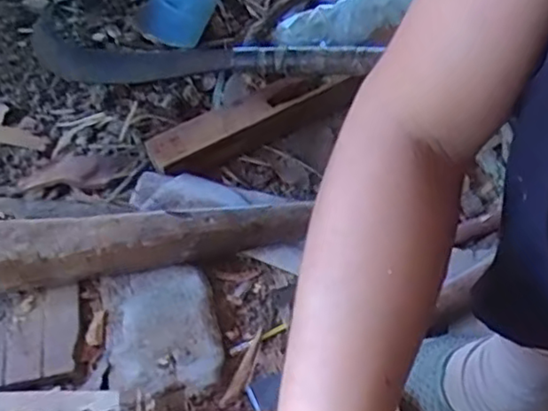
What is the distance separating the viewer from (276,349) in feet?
1.915

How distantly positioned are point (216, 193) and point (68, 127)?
0.209 metres

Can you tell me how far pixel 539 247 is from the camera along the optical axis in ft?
0.907

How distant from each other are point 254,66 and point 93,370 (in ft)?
1.202

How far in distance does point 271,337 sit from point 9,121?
1.372 ft

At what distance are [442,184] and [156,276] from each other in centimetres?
37.4

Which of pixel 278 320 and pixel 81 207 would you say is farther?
pixel 81 207

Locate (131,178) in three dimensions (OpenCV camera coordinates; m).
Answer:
(-0.151, -0.029, 0.702)

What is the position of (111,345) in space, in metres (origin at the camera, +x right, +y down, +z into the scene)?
(-0.141, 0.121, 0.576)

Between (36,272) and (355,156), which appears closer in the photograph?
(355,156)

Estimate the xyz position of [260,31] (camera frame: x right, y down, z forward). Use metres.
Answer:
(-0.016, -0.204, 0.770)

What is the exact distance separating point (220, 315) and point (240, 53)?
30.3cm

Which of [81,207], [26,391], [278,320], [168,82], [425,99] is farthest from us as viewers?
[168,82]

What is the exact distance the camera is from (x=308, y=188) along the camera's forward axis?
27.95 inches

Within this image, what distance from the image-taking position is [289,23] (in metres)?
0.771

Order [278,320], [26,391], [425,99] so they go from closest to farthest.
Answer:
[425,99], [26,391], [278,320]

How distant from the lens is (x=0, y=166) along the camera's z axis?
74.3 centimetres

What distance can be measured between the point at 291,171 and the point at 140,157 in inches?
6.55

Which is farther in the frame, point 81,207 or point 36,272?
point 81,207

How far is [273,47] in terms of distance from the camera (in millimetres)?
739

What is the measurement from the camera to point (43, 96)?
0.790 meters

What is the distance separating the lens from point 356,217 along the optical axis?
0.285 m

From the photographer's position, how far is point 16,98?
79.3cm
